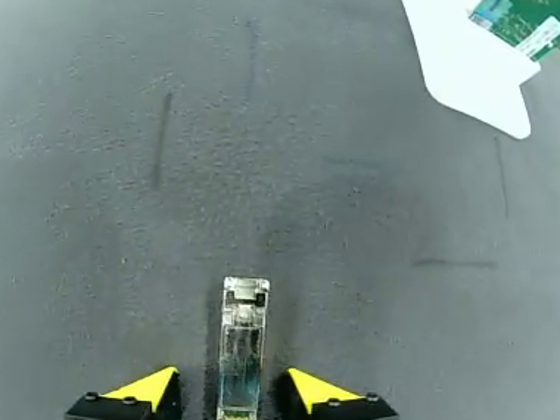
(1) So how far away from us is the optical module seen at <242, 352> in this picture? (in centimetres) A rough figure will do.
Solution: 10 centimetres
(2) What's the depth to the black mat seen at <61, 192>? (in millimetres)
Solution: 102 millimetres
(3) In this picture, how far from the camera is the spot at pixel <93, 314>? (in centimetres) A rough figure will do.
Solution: 9 centimetres
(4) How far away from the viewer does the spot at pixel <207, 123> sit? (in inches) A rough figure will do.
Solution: 5 inches
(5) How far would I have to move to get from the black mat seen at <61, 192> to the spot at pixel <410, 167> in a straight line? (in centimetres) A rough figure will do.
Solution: 14 centimetres
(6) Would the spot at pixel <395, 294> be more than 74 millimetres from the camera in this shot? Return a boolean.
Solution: True
